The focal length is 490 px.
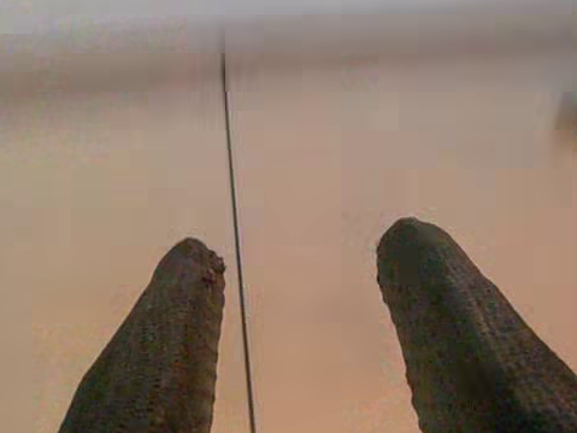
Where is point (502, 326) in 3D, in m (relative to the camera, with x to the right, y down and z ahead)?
(0.029, 0.015, 0.067)

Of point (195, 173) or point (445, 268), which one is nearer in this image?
point (445, 268)

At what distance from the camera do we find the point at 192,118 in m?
0.251

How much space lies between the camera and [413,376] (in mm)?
84

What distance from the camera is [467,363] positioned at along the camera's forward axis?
66mm

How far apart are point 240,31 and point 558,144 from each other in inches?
7.94

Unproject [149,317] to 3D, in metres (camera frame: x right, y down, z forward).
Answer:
(-0.021, 0.015, 0.072)

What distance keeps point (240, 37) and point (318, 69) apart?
4.2 cm

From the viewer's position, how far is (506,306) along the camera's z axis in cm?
7.1

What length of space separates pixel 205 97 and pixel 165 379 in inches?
7.87

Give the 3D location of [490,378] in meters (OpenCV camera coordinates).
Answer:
(0.025, 0.020, 0.062)

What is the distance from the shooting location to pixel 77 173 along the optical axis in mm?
256

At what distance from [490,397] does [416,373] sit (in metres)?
0.022

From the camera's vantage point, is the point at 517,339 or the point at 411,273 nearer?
the point at 517,339

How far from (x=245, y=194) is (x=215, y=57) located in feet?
0.277

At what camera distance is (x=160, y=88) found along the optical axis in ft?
0.771

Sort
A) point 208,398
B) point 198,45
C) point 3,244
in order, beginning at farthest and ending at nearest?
point 3,244
point 198,45
point 208,398

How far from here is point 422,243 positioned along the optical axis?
88 mm

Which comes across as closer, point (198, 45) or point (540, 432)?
point (540, 432)

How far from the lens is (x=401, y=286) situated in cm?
9.2

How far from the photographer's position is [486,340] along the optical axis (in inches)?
2.55

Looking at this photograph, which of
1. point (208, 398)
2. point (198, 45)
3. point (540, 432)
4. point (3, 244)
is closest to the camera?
point (540, 432)
